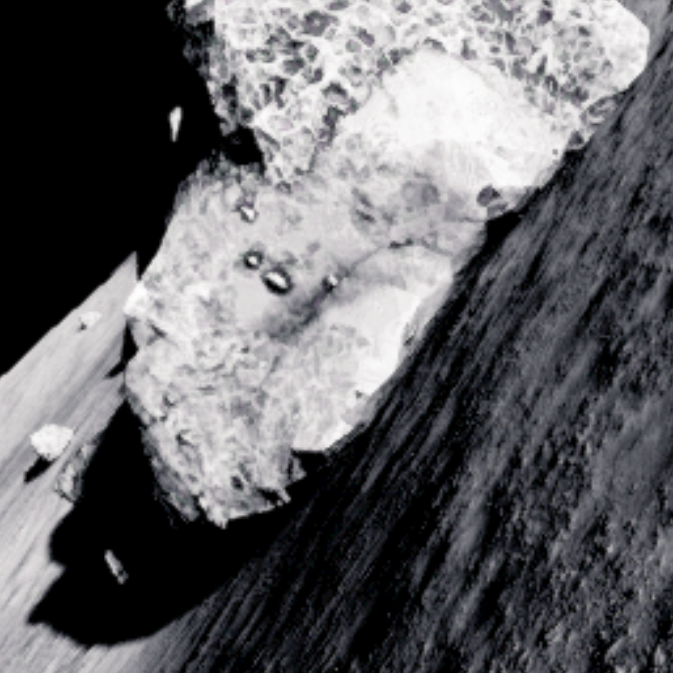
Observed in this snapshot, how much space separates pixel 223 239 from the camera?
16650 millimetres

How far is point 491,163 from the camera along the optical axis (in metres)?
14.5

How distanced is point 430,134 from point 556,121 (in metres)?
3.03

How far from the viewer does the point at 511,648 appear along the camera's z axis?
258 inches

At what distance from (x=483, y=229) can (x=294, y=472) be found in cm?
578

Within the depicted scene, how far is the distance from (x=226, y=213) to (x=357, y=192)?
258 cm

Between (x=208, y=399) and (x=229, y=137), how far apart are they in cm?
503

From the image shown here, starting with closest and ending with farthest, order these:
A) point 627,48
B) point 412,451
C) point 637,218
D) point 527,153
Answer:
1. point 637,218
2. point 412,451
3. point 527,153
4. point 627,48

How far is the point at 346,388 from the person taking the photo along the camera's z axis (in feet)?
51.7

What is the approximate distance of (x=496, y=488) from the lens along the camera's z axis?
9330mm

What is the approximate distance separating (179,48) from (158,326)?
5.00 m

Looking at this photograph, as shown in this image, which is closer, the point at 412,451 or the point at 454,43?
the point at 412,451

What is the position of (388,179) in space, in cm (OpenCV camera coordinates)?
(103, -268, 1508)

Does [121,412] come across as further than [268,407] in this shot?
Yes

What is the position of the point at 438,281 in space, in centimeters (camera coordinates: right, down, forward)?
(196, -98, 1560)

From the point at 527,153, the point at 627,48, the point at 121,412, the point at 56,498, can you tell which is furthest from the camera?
the point at 56,498

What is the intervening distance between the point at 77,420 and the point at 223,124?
41027mm

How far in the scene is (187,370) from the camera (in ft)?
57.4

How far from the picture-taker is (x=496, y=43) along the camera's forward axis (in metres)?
15.4

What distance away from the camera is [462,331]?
52.6 feet

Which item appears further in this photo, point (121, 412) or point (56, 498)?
point (56, 498)

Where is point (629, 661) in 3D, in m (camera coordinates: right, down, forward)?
(1.92, 2.15, 5.09)

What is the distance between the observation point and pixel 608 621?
5602 mm
